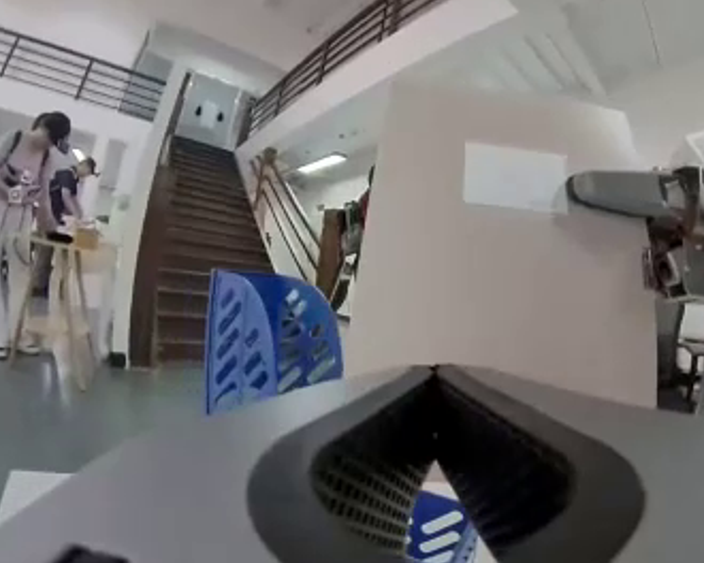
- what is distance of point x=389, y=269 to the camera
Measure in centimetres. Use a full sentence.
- The camera is separated from point x=389, y=269 by 23.0 cm.
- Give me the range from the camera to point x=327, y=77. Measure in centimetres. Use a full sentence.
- The estimated depth of point x=327, y=77 from the camera is 336.0 cm.
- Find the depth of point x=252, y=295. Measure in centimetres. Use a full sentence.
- Along the camera's viewing axis, point x=252, y=295 is 28.9 cm out.
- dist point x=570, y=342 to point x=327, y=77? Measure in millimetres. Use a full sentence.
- The 3D distance between point x=570, y=342 and point x=327, y=77 comes to 4015 mm.
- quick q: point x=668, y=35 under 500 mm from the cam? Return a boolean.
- False
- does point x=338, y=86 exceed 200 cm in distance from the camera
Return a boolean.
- True
